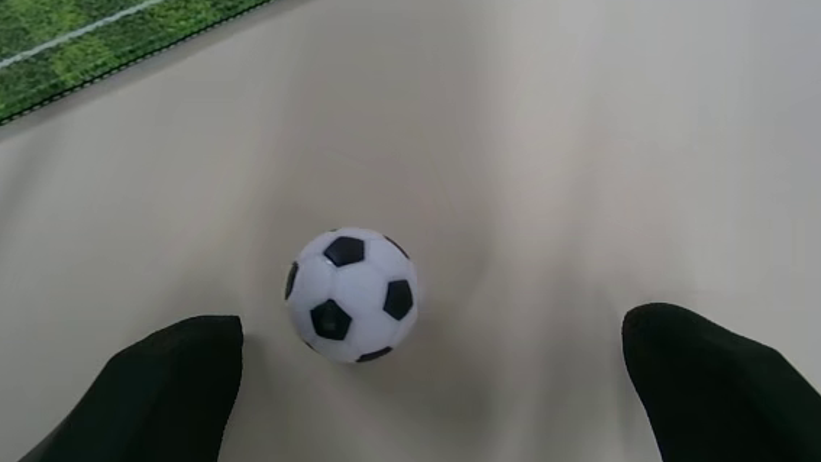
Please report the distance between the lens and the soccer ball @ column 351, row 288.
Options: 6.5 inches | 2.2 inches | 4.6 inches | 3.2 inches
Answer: 3.2 inches
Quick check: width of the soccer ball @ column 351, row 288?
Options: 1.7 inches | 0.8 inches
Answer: 0.8 inches
